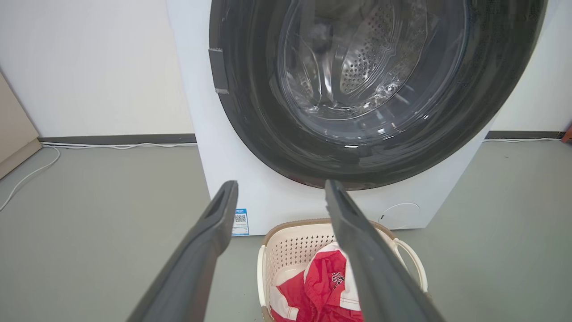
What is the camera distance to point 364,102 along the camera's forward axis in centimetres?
42.6

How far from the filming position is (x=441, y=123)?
0.39m

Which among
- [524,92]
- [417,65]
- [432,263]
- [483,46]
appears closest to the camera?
[483,46]

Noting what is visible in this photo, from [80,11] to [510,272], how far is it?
1567 millimetres

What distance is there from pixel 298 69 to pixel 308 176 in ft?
0.69

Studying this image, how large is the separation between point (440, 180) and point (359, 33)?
0.40m

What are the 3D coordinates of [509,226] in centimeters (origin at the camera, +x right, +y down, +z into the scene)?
(70.4, 23.0, 64.8)

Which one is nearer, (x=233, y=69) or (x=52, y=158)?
(x=233, y=69)

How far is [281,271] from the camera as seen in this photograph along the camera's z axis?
492 mm

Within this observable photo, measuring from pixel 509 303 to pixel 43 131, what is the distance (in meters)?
1.86

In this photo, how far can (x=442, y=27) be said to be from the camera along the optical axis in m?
0.34

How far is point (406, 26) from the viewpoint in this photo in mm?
350

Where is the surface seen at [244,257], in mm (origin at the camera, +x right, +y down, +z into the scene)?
(-109, 280, 585)

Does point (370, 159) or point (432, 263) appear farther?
point (432, 263)

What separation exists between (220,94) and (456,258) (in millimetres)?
712

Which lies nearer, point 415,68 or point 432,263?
point 415,68

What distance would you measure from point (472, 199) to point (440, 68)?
62.2cm

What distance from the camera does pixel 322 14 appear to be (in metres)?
0.33

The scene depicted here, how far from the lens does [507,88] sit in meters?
0.34

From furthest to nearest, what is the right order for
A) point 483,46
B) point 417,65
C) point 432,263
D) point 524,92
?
point 524,92 > point 432,263 > point 417,65 > point 483,46

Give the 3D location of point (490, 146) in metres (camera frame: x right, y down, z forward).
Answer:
(0.973, -0.030, 0.999)

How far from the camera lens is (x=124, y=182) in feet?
2.75

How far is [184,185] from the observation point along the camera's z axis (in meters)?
0.82
